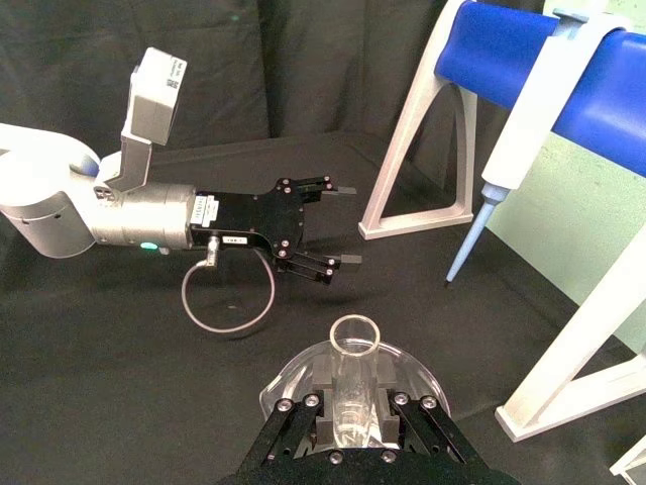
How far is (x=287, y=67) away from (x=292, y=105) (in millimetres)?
71

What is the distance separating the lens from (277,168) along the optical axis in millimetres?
680

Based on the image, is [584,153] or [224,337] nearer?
[224,337]

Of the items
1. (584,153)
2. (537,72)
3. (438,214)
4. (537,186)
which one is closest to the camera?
(537,72)

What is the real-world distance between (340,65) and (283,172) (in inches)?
9.29

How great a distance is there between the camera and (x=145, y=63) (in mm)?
229

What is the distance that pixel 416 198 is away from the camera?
1.991 ft

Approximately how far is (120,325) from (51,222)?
0.13m

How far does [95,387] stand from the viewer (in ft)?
1.11

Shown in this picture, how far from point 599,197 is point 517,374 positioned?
482 millimetres

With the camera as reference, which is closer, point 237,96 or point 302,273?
point 302,273

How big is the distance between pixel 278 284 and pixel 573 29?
0.34 meters

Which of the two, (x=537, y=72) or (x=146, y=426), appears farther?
(x=146, y=426)

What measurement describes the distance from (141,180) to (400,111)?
0.62m

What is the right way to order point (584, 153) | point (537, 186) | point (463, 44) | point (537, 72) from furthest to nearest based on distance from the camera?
point (537, 186), point (584, 153), point (463, 44), point (537, 72)

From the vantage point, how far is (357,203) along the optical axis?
1.931 ft

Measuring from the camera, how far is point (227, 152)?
0.72 metres

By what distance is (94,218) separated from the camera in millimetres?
318

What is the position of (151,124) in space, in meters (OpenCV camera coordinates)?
(-0.103, -0.072, 0.240)

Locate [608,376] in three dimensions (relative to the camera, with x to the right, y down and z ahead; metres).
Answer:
(0.251, 0.117, 0.346)

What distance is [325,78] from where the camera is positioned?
2.409 feet

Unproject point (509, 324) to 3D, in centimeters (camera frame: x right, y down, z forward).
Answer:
(19.3, 8.4, 40.9)

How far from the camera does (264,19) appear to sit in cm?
64.8
